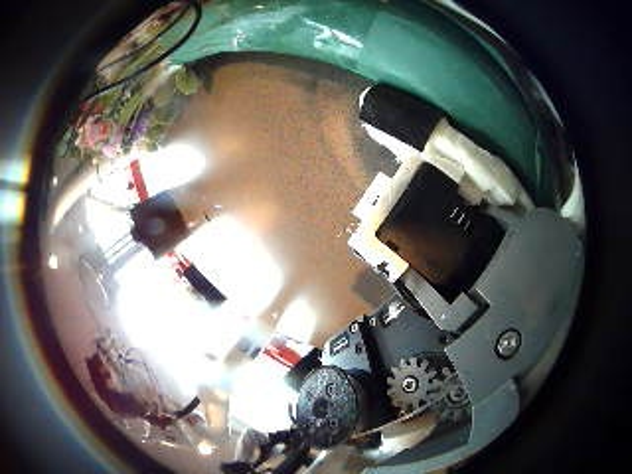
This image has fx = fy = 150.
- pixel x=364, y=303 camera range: 4.2 inches
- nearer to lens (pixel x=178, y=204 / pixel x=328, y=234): pixel x=328, y=234
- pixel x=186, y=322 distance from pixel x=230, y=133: 121.4 inches
